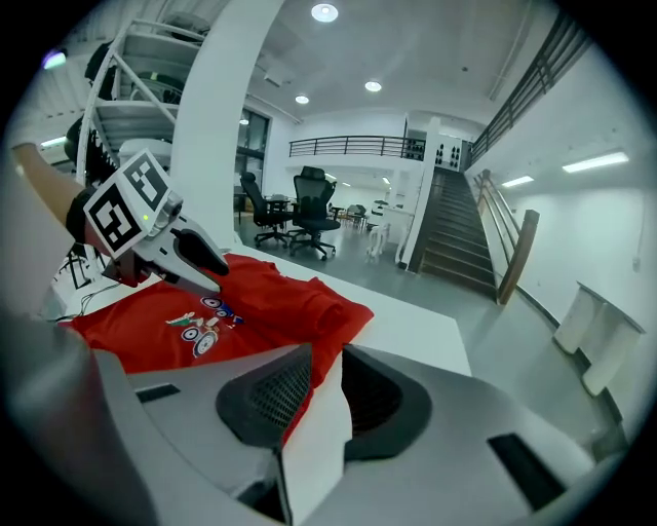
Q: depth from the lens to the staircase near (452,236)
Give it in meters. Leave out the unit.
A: 2.195
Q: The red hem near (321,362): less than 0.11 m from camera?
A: No
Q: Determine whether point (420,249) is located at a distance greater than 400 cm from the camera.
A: No
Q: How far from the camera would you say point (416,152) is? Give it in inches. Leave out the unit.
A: 174.9
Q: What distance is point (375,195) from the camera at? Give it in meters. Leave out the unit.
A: 5.941
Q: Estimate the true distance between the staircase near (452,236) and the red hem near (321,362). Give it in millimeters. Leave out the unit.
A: 2993
